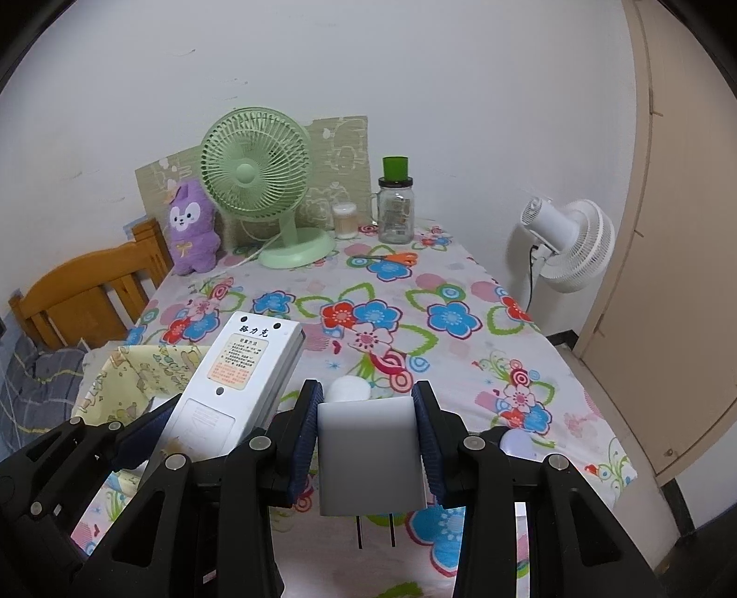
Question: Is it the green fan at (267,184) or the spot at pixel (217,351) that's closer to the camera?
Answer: Comparing how far the green fan at (267,184) and the spot at pixel (217,351) are from the camera, the nearer is the spot at pixel (217,351).

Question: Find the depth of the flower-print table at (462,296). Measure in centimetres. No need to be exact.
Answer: In this image, the depth of the flower-print table at (462,296) is roughly 45 centimetres.

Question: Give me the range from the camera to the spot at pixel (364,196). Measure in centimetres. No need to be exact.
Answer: In this image, the depth of the spot at pixel (364,196) is roughly 69 centimetres.

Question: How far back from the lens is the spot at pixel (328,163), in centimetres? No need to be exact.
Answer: Looking through the camera, the spot at pixel (328,163) is about 62 centimetres away.

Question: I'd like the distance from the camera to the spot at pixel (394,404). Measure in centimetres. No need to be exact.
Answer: From the lens, the spot at pixel (394,404) is about 10 centimetres away.

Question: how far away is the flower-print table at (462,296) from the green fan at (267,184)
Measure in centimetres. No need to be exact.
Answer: Straight-line distance, the green fan at (267,184) to the flower-print table at (462,296): 37 centimetres.

